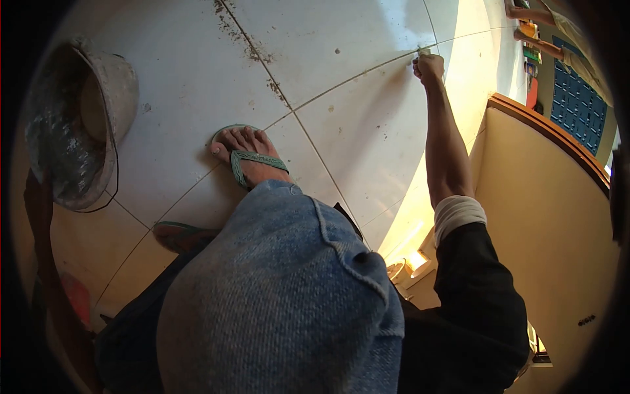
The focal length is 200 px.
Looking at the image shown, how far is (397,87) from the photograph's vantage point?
462 millimetres

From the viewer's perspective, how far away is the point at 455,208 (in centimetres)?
23.6

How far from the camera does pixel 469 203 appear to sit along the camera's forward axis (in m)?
0.227

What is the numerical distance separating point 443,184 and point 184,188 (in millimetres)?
541

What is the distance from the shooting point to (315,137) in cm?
46.7

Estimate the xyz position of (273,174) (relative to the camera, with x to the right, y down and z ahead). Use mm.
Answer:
(-94, -43, 419)

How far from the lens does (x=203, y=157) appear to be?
389mm

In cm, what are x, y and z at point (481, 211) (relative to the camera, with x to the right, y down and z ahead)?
(22.9, 2.2, 21.6)

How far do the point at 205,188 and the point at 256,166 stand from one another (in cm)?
15.1

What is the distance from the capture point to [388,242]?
35.56 inches

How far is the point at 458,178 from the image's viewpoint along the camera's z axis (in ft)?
0.895

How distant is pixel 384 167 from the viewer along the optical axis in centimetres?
60.9

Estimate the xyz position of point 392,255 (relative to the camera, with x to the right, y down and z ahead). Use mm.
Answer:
(397, 325, 1005)

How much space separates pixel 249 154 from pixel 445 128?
37.9 cm

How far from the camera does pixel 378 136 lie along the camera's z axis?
0.530 meters
